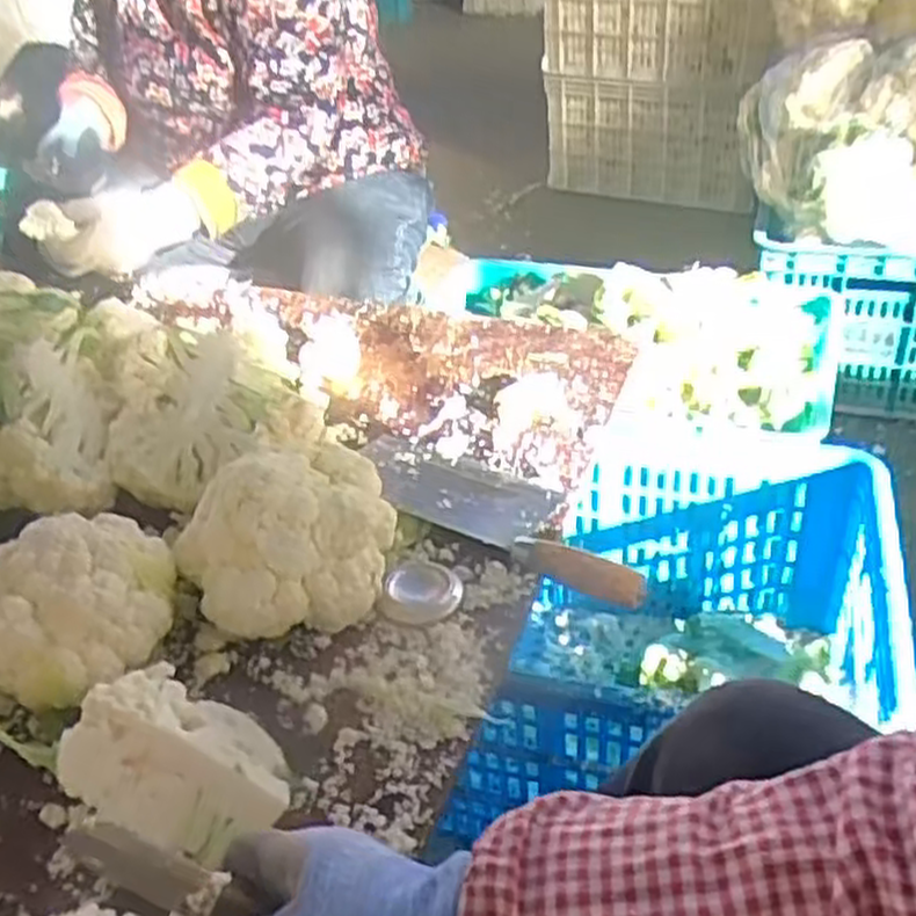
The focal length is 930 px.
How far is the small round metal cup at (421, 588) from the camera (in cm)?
66.0
